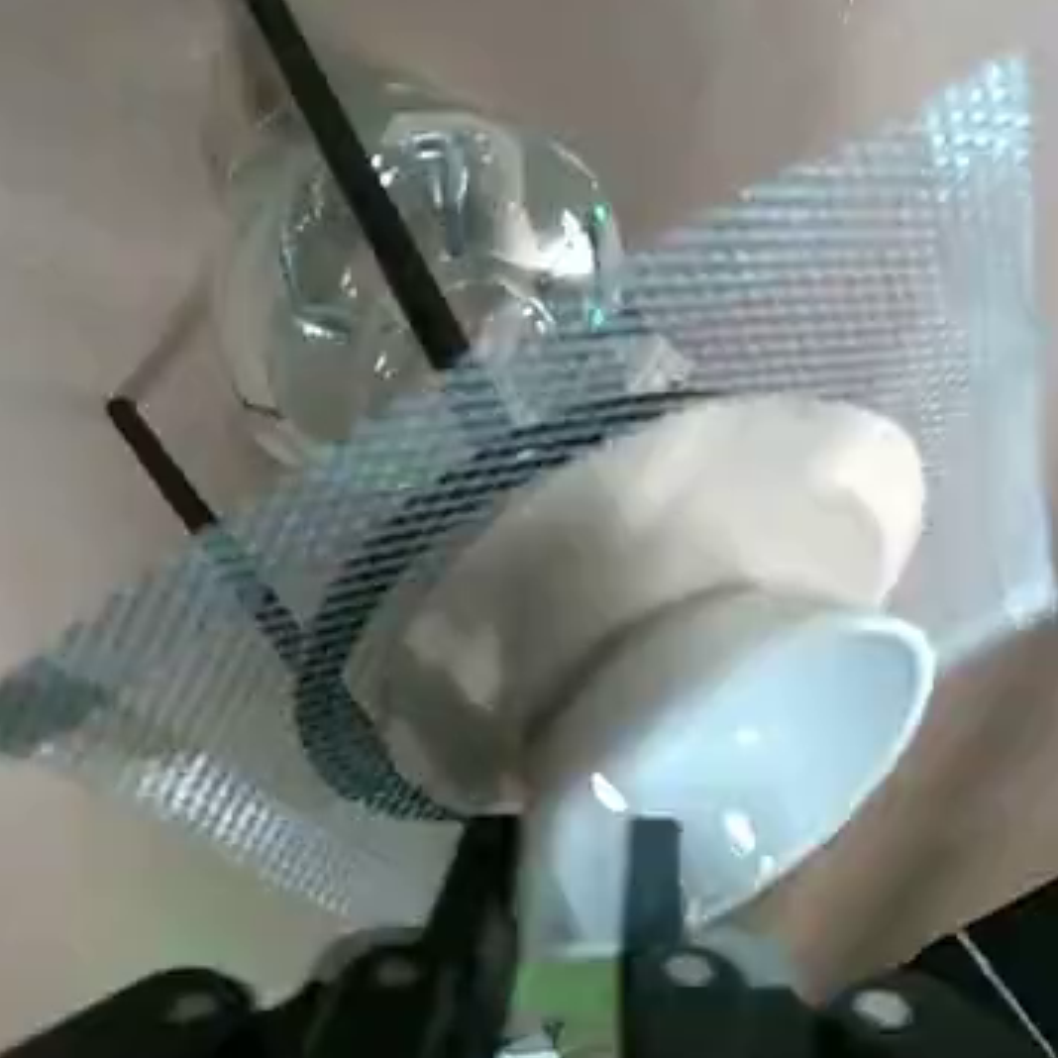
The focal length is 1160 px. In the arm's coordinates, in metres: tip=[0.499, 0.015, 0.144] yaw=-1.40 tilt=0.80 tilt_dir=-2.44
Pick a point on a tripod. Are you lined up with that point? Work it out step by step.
Tripod: pixel (325, 105)
Going straight down, the gripper lands at: (580, 877)
Offset right in the image ≈ 0.006 m (measured parallel to the ground, though from here the point appears left of the landing spot)
Offset up in the image ≈ 0.071 m
Image right, in the arm's axes = (cos(yaw), sin(yaw)) = (cos(-1.40), sin(-1.40)) = (0.170, -0.985)
Image up, in the arm's axes = (-sin(yaw), cos(yaw)) = (0.985, 0.170)
Move = offset right × image right + offset up × image up = 0.006 × (0.170, -0.985) + 0.071 × (0.985, 0.170) = (0.071, 0.006) m
Goal = tip + move = (0.499, 0.015) + (0.071, 0.006) = (0.570, 0.021) m
Length of the move = √(0.071² + 0.006²) = 0.071 m
Lined up (within 0.02 m)? 0.071 ≥ 0.02, so no
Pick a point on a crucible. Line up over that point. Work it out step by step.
Crucible: pixel (771, 711)
Going straight down, the gripper lands at: (580, 877)
Offset right in the image ≈ 0.027 m
Offset up in the image ≈ 0.023 m
Image right, in the arm's axes = (cos(yaw), sin(yaw)) = (cos(-1.40), sin(-1.40)) = (0.170, -0.985)
Image up, in the arm's axes = (-sin(yaw), cos(yaw)) = (0.985, 0.170)
Move = offset right × image right + offset up × image up = 0.027 × (0.170, -0.985) + 0.023 × (0.985, 0.170) = (0.027, -0.023) m
Goal = tip + move = (0.499, 0.015) + (0.027, -0.023) = (0.526, -0.008) m
Length of the move = √(0.027² + (-0.023)²) = 0.035 m
Lined up before moving (within 0.02 m)? 0.035 ≥ 0.02, so no
